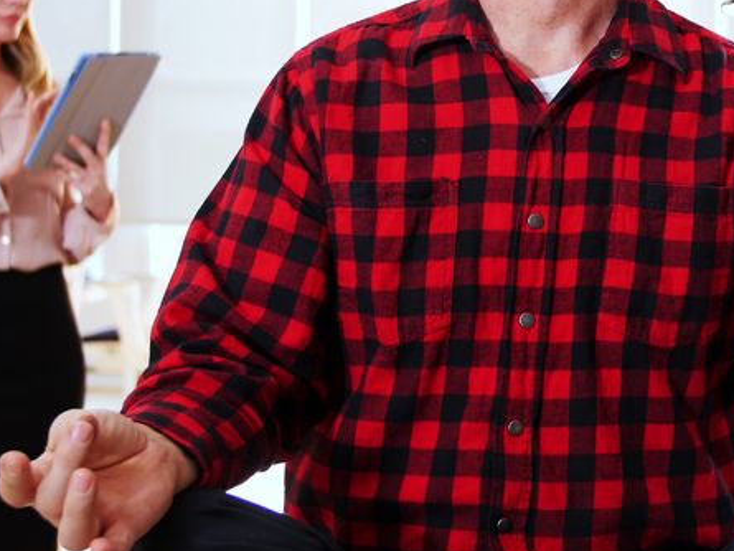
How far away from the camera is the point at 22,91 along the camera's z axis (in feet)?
10.6

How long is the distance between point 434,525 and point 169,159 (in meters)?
8.15

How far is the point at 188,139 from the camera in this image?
9.59 metres

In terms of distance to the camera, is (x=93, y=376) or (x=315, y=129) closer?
(x=315, y=129)

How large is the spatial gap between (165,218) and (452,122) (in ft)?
26.5

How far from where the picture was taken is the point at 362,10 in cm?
940

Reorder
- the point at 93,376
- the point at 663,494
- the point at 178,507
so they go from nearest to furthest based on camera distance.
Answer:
the point at 178,507 → the point at 663,494 → the point at 93,376

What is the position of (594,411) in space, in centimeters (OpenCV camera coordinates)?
(21, 13, 158)

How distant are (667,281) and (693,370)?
0.09 metres

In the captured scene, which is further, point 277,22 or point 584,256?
point 277,22

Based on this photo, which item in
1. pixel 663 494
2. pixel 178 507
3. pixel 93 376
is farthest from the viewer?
pixel 93 376

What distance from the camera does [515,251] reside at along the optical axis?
5.31 ft

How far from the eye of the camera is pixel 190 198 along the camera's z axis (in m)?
9.68

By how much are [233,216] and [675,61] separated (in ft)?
1.52

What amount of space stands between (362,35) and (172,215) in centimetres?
799

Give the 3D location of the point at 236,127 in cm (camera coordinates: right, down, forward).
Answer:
(-73, -84, 958)

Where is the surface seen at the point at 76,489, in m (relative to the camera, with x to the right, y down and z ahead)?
(-0.20, 0.15, 1.21)

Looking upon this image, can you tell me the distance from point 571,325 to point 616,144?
0.19 meters

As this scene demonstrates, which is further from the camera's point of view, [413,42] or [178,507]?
[413,42]

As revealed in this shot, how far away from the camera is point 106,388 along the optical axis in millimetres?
9013

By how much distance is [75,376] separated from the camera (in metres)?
3.15

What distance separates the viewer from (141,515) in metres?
1.29

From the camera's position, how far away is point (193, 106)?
31.3 feet
